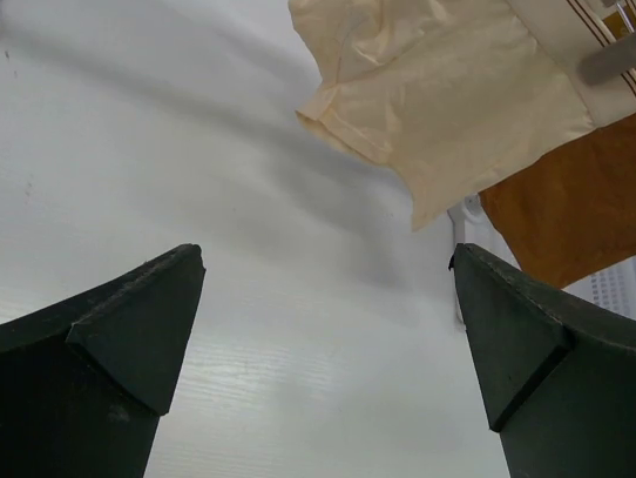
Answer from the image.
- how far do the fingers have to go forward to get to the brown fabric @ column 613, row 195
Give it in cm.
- about 18.1 centimeters
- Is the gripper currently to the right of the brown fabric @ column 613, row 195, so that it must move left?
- no
